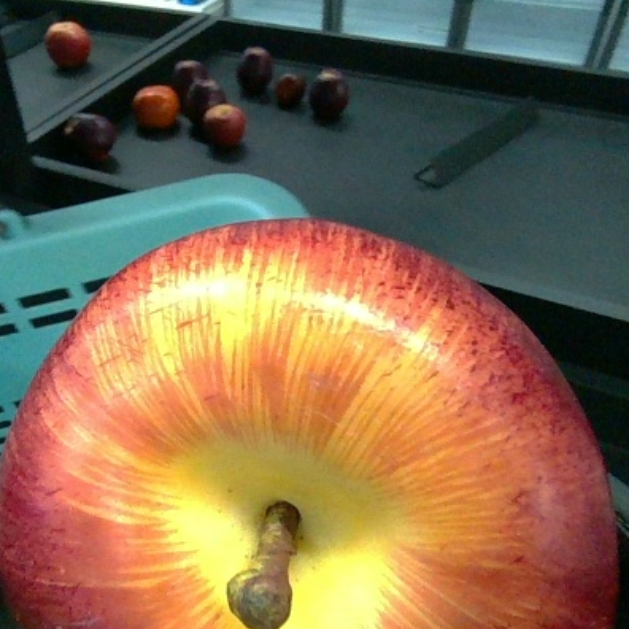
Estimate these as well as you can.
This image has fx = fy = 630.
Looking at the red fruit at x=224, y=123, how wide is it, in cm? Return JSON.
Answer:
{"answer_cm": 7.5}
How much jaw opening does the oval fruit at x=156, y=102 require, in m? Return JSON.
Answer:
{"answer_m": 0.088}
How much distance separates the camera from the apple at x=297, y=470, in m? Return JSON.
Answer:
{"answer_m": 0.067}
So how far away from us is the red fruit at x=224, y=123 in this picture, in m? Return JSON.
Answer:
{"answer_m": 1.088}
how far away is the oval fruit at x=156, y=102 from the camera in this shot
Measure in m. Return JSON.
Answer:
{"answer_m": 1.151}
